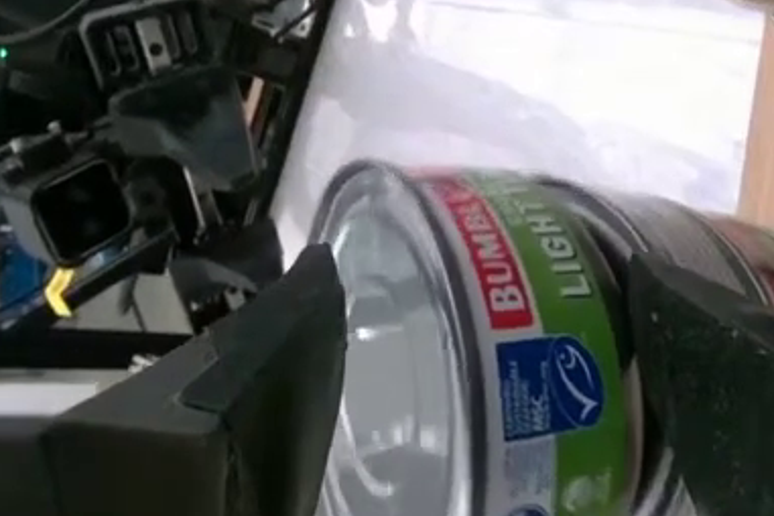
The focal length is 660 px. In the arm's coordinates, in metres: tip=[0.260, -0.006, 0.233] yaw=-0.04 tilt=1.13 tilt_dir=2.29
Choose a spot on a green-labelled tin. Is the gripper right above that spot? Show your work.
Green-labelled tin: at (482, 346)
Where the gripper would land: (492, 277)
Offset right in the image: about 0.009 m
Offset up in the image: about -0.012 m
Image right, in the arm's axes = (cos(yaw), sin(yaw)) = (cos(-0.04), sin(-0.04)) = (0.999, -0.040)
Image up, in the arm's axes = (-sin(yaw), cos(yaw)) = (0.040, 0.999)
Move = offset right * image right + offset up * image up = 0.009 * (0.999, -0.040) + (-0.012) * (0.040, 0.999) = (0.009, -0.012) m
Goal = tip + move = (0.260, -0.006) + (0.009, -0.012) = (0.269, -0.018) m
Distance to move = sqrt(0.009^2 + (-0.012)^2) = 0.015 m
Lined up (within 0.02 m)? 0.015 < 0.02, so yes
